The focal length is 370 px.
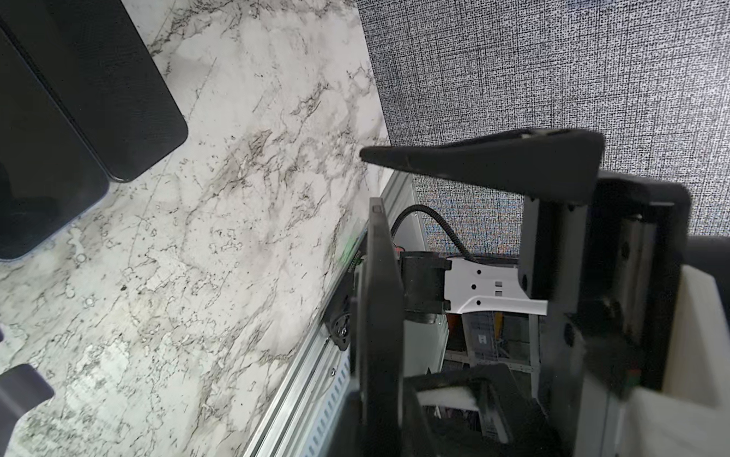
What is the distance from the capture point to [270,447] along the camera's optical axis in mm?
396

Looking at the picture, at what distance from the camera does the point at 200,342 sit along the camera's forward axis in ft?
1.034

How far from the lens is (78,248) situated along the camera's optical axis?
23.2 centimetres

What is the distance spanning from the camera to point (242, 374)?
359mm

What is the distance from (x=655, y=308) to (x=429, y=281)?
35.1 cm

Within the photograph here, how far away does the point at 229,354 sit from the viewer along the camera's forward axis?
0.344m

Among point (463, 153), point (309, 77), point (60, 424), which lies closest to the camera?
point (463, 153)

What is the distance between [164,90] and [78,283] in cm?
13.4

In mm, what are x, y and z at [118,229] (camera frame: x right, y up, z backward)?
(-167, 0, -253)

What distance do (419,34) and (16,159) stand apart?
0.580 metres

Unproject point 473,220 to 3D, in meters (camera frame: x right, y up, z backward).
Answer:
(0.245, 0.018, -0.813)

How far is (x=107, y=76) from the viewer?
23.4 centimetres

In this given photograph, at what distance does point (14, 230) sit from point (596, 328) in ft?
0.910

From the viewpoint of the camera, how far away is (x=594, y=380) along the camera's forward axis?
0.408 ft

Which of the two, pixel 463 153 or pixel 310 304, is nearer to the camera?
pixel 463 153

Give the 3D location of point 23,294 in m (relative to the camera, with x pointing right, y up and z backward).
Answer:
(-0.189, -0.033, -0.210)

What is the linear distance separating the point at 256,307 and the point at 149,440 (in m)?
0.127

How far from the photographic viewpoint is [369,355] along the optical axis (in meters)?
0.070

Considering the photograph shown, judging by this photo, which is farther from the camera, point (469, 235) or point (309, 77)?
point (469, 235)

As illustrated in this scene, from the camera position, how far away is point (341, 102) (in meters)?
0.520

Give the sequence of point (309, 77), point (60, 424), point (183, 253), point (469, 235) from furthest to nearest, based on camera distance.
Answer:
1. point (469, 235)
2. point (309, 77)
3. point (183, 253)
4. point (60, 424)

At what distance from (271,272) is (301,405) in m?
0.159
